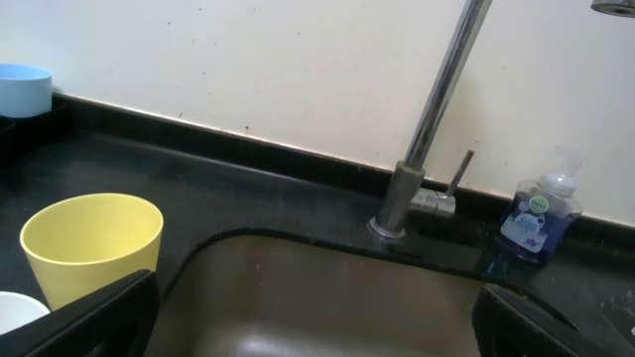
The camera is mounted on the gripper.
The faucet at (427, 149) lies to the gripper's right.
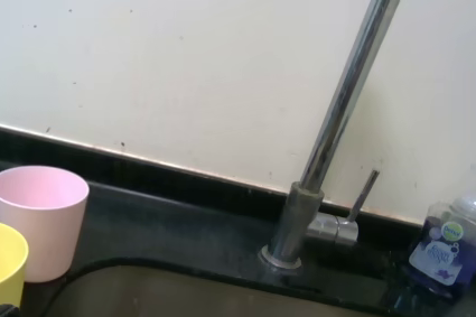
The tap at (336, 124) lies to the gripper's right.
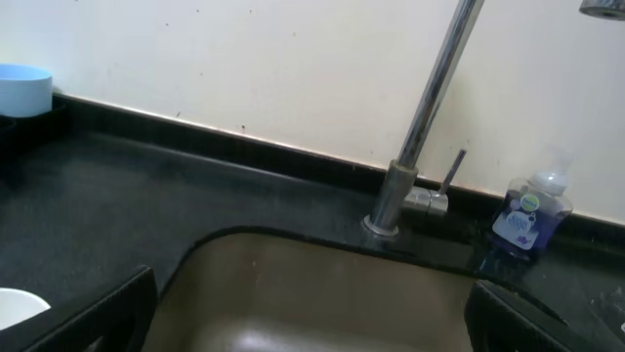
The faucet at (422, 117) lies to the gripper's right.
